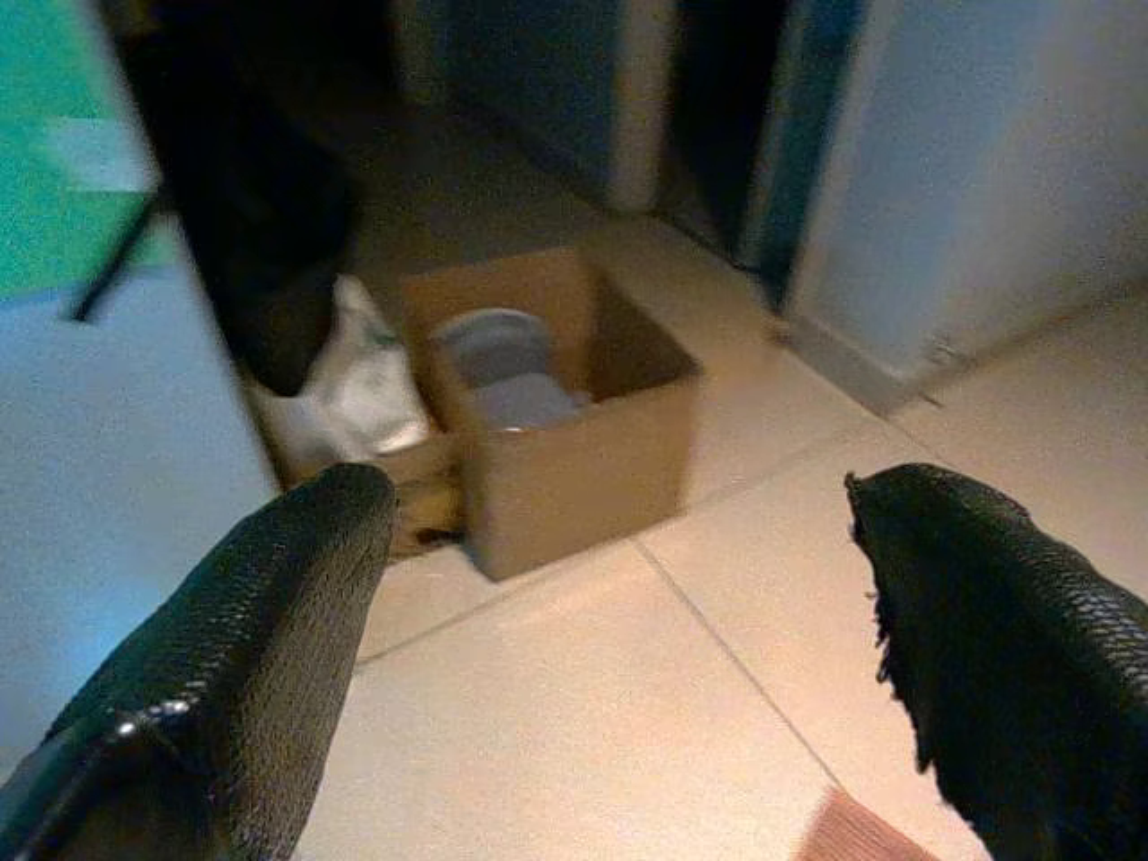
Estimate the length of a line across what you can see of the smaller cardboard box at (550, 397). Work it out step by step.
True size ~ 31.3 cm
Edge pixels: (449, 430), (686, 353)
Size in the image = sqrt((686 - 449)**2 + (430 - 353)**2) = 249 px
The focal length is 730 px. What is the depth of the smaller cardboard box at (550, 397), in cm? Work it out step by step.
Distance = focal length * true size / size in the image = 730 * 31.3 / 249 = 91.8 cm
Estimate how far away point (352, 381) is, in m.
0.890
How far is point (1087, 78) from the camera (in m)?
0.959
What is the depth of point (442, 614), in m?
0.939
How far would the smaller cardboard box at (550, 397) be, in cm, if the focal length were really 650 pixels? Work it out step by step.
Distance = focal length * true size / size in the image = 650 * 31.3 / 249 = 81.7 cm
